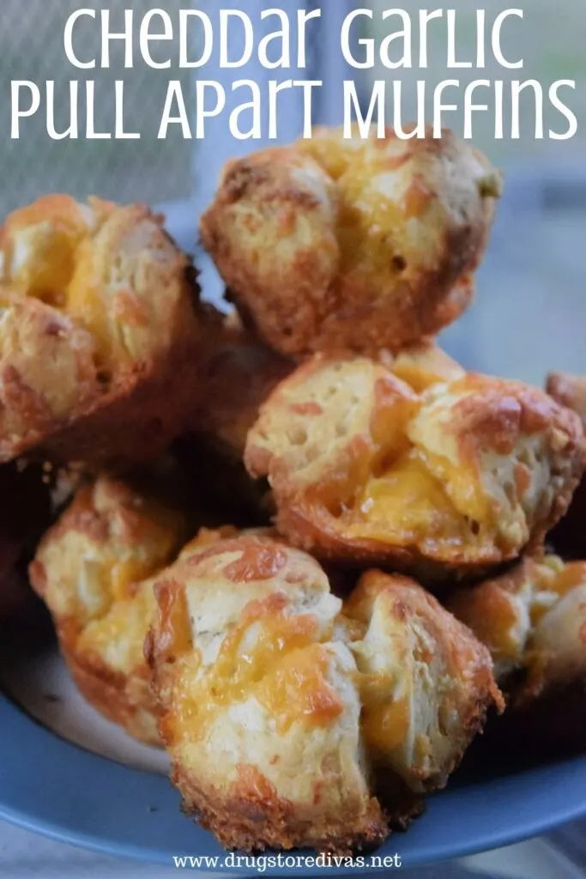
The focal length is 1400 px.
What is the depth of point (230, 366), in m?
0.364
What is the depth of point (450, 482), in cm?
32.0
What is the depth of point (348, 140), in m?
0.357
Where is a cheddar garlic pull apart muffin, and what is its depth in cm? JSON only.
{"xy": [305, 697], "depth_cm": 27.5}
